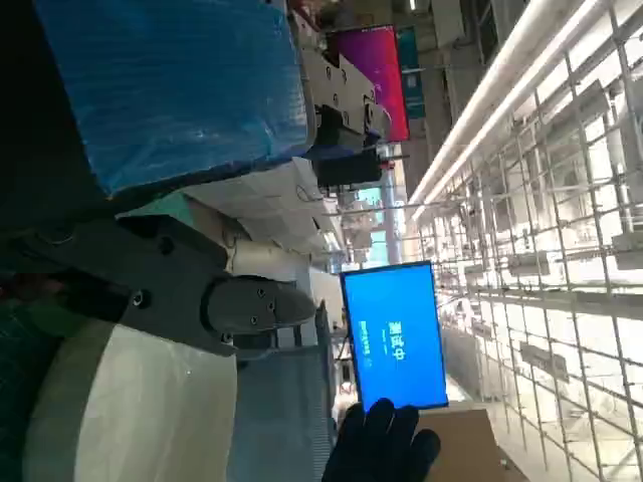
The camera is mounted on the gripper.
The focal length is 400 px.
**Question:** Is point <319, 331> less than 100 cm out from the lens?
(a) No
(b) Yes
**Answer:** (a) No

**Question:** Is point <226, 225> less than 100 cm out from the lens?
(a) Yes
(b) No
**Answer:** (b) No

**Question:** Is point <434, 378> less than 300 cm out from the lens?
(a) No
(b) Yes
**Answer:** (b) Yes

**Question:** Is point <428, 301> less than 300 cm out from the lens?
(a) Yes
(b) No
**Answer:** (a) Yes

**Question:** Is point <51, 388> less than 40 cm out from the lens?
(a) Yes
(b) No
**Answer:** (a) Yes

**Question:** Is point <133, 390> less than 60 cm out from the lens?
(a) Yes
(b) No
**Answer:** (a) Yes

